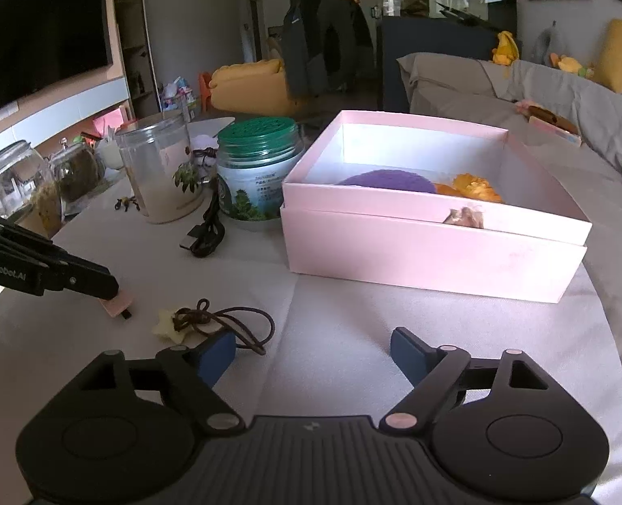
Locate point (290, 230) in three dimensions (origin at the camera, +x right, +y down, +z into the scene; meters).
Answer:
(-0.013, -0.014, 0.187)

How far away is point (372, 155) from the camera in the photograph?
331 mm

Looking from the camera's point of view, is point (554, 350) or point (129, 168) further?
point (129, 168)

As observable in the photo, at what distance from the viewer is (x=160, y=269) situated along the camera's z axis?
22.5cm

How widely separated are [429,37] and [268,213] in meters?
1.913

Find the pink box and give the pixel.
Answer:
[430, 255]

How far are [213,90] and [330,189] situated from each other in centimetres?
189.8

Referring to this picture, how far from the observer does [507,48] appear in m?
1.189

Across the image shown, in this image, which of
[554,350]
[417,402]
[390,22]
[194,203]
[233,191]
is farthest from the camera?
[390,22]

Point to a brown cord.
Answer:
(198, 317)

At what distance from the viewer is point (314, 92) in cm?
150.1

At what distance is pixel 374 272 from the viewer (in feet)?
0.623

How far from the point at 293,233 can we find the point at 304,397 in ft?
0.320

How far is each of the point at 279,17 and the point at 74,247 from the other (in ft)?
20.986

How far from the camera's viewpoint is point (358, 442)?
0.153ft

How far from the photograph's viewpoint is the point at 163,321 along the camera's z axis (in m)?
0.178

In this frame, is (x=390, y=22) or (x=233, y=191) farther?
(x=390, y=22)

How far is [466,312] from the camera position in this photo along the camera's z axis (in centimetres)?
17.0

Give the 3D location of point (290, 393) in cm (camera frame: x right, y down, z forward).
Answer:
(-1.0, 7.1, 14.1)
